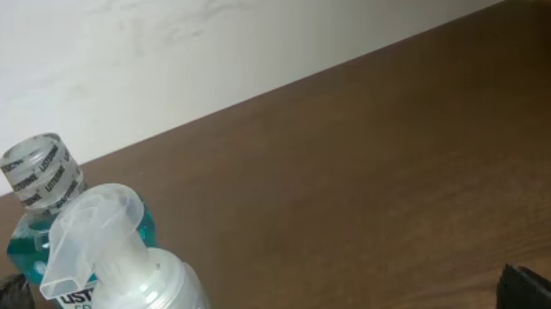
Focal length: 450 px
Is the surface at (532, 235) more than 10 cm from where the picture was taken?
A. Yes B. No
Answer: A. Yes
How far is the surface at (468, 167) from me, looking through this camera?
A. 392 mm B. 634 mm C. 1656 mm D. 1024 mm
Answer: A. 392 mm
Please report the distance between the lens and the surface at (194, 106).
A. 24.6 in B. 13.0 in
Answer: A. 24.6 in
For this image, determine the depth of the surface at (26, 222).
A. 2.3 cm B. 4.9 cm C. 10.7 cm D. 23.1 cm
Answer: D. 23.1 cm
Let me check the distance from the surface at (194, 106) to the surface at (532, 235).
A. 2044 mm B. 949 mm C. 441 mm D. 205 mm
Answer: C. 441 mm
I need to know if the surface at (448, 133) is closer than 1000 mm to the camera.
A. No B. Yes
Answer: B. Yes
